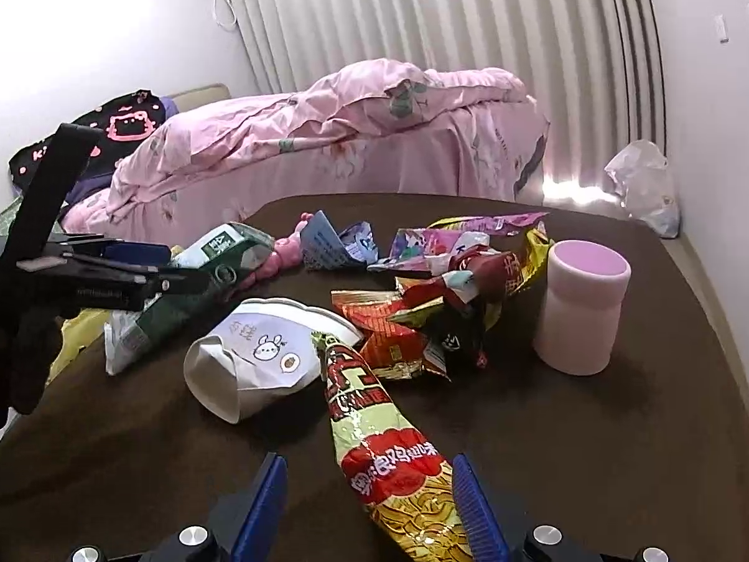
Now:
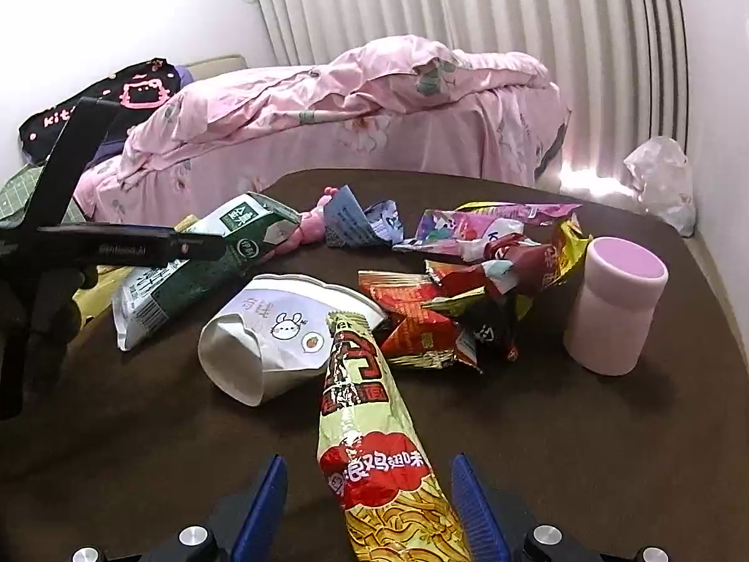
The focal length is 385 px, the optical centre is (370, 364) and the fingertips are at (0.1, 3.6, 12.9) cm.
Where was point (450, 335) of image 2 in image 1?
[417, 346]
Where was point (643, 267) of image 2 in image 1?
[605, 266]
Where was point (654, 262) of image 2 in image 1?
[616, 260]
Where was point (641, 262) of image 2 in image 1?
[603, 261]
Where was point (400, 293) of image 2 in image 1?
[370, 310]
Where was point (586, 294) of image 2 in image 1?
[550, 297]
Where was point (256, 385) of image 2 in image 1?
[234, 404]
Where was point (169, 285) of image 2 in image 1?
[152, 312]
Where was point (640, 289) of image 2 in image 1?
[602, 287]
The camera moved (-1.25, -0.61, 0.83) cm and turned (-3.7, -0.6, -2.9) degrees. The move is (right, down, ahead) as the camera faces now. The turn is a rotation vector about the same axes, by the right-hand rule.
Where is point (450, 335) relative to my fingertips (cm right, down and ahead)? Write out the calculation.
Same point in image 1: (417, 346)
Lens distortion: small
With the camera's turn undone = (417, 346) rotated by (3.7, 0.6, 2.9) degrees = (423, 323)
Parallax in x = 423 - 450 = -27 px
Pixels from centre = 423 - 370 = 53 px
Depth = (focal length × move right - pixels from centre × move ahead) / parallax = (385 × (-1.25) - 53 × 0.83) / (-27) = (-481.25 - 43.99) / (-27) = -525.24 / (-27) = 19.5 cm
Right of the camera = (x - centre x) × depth / focal length = (450 - 370) × 19.5 / 385 = 4.1 cm
Down from the camera = (y - centre y) × depth / focal length = (335 - 364) × 19.5 / 385 = -1.5 cm
Offset = (right, down, depth) - fingertips = (4.1, -1.5, 19.5) - (0.1, 3.6, 12.9) = (4.0, -5.1, 6.6) cm
Is that point where the fingertips would close? no
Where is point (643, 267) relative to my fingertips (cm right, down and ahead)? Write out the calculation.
Same point in image 1: (605, 266)
Lens distortion: too large to triangulate
Depth by eye ≈ 15.9 cm
Right of the camera ≈ 14.3 cm
Down from the camera ≈ -5.1 cm
Offset = (right, down, depth) - fingertips = (14.3, -5.1, 15.9) - (0.1, 3.6, 12.9) = (14.2, -8.7, 3.0) cm
Is that point where the fingertips would close? no
